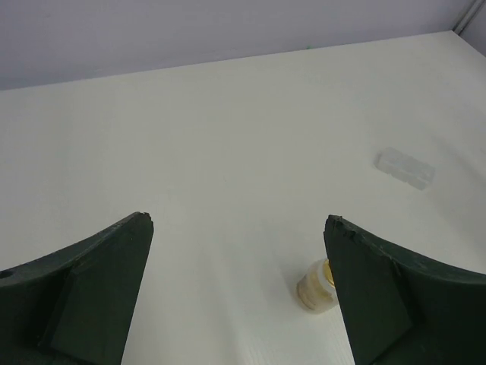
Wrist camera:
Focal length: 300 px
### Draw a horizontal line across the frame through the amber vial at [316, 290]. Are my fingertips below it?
no

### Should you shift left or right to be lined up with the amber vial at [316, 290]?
right

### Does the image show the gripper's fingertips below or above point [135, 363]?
above

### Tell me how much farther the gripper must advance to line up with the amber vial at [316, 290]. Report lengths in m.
0.035

